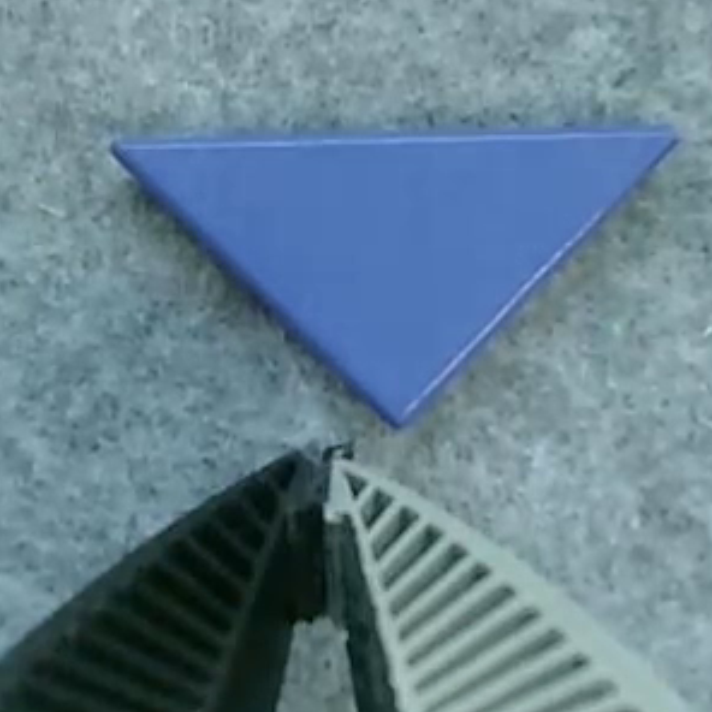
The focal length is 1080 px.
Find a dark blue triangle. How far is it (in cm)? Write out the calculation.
Pixel: (398, 239)
Opposite edges: (393, 137), (399, 428)
Span in pixels = √((399 − 393)² + (428 − 137)²) = 291 px
Real span ≈ 3.2 cm
Distance from the camera = focal length × real span / span in pixels = 1080 × 3.2 / 291 = 11.9 cm
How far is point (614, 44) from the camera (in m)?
0.126
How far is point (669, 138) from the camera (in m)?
0.118
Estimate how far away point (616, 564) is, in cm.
12.4
